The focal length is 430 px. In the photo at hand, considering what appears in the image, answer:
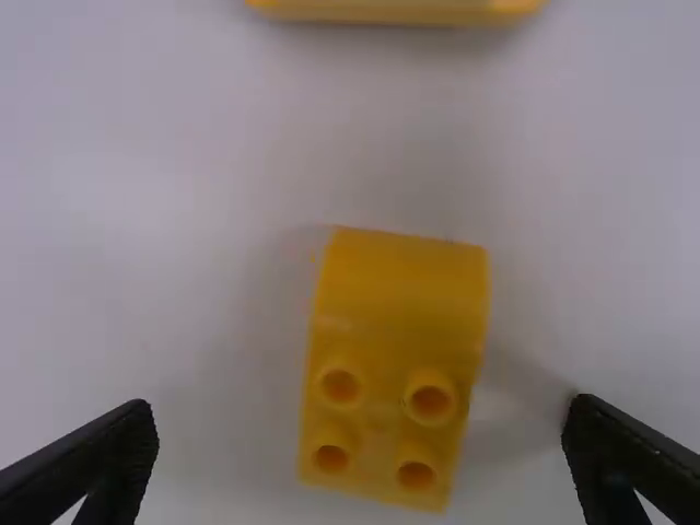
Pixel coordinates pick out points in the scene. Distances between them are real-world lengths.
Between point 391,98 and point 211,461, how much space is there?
0.340 feet

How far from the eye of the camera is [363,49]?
0.082 meters

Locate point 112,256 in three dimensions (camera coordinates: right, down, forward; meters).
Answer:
(-0.060, -0.002, 0.103)

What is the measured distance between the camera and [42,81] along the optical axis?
0.093 m

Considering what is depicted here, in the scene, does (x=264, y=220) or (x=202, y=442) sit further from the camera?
(x=202, y=442)

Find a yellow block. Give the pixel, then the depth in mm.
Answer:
(396, 366), 75 mm

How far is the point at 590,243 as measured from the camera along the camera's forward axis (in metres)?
0.086

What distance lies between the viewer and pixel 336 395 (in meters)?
0.077

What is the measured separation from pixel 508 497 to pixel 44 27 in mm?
151

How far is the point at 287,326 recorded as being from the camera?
3.99 inches

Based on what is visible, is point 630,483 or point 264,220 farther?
point 264,220

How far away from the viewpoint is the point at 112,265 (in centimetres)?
10.3

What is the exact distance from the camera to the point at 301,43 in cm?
8.3

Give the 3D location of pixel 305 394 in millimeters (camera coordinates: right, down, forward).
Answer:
(-10, 24, 80)

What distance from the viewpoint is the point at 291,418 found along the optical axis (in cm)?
10.9

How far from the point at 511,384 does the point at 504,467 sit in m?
0.023

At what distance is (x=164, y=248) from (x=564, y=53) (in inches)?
3.68

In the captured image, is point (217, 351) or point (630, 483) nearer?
point (630, 483)
